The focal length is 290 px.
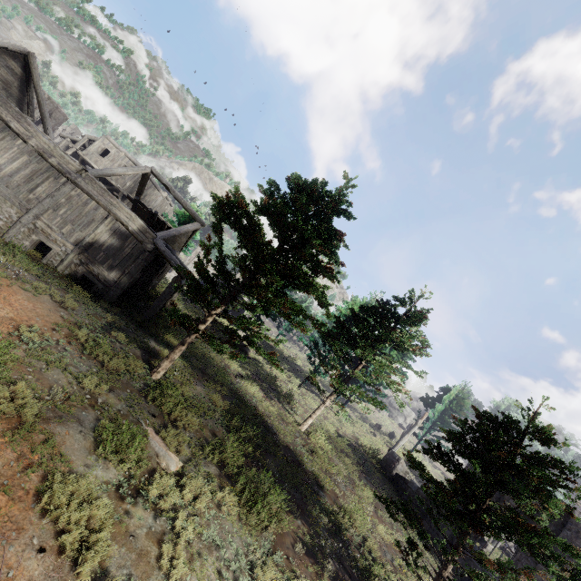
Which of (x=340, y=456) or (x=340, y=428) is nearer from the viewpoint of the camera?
(x=340, y=456)

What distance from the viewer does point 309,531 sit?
9.64 metres

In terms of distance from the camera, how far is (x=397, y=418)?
51.1 metres

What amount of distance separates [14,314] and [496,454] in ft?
47.7

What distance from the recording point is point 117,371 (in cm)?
966

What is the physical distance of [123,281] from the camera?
47.7 ft

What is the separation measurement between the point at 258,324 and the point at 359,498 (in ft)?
32.4

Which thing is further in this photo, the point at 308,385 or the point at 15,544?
the point at 308,385

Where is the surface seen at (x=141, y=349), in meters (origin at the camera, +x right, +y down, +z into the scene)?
(-6.30, 2.51, 12.25)

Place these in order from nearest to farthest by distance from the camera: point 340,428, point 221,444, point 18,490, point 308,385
point 18,490, point 221,444, point 340,428, point 308,385

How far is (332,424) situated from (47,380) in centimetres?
2085

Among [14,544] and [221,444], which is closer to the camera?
[14,544]

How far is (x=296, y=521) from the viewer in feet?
31.6

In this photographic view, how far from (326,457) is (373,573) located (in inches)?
239

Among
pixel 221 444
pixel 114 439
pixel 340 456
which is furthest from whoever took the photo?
pixel 340 456

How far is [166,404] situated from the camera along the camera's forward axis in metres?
9.40

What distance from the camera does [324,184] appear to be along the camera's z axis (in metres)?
11.0

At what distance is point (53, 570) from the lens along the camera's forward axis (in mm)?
4336

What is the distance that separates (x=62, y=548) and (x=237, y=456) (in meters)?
6.21

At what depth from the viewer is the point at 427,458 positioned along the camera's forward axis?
38.8 m

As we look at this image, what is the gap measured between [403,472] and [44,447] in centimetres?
2220

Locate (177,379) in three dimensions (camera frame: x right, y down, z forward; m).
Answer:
(-4.72, 3.73, 12.13)

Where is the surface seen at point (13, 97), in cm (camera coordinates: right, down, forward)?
(-1811, -1260, 1897)
